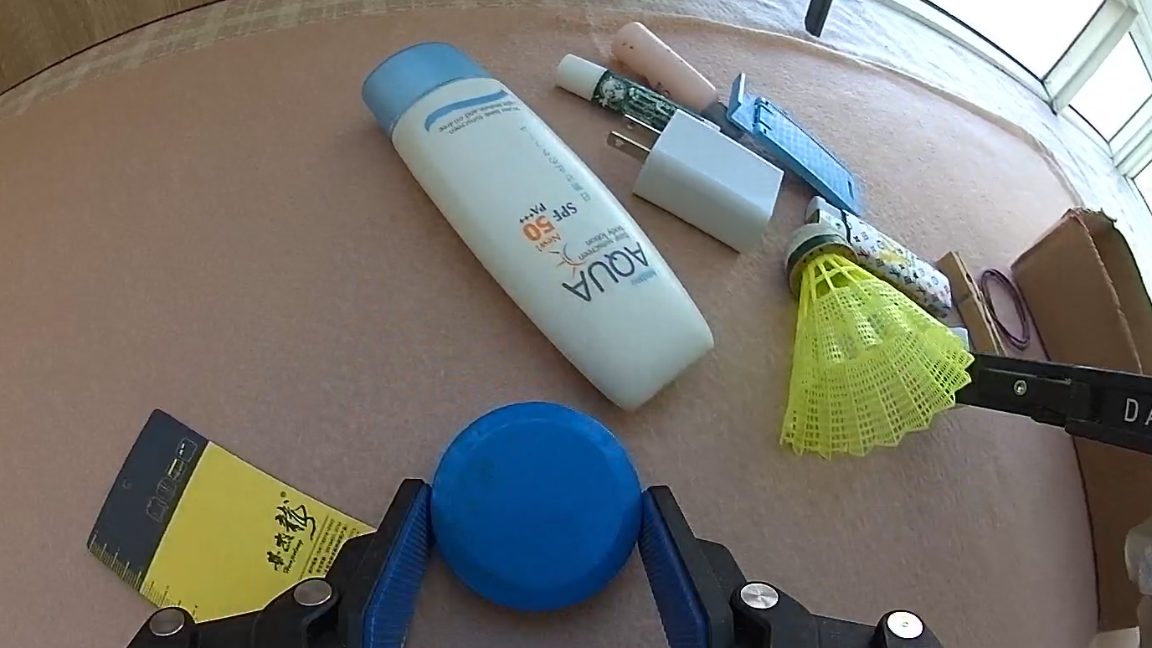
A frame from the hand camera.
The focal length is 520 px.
The estimated distance from the blue lid seen at (535, 496) to the white charger seen at (698, 174) is 11.5 centimetres.
The blue lid seen at (535, 496) is approximately 4.8 centimetres in width.
The yellow ruler card is at a depth of 11.1 centimetres.
